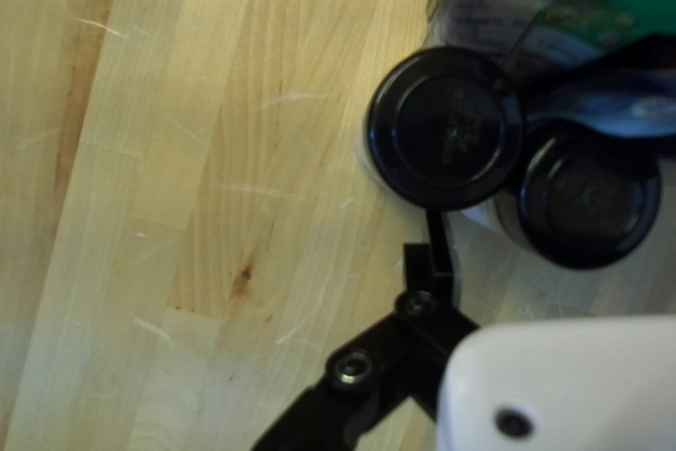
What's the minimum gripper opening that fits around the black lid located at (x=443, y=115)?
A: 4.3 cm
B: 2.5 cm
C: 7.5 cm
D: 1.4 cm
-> A: 4.3 cm
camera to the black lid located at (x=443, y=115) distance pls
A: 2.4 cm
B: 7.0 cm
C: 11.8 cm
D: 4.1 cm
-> C: 11.8 cm
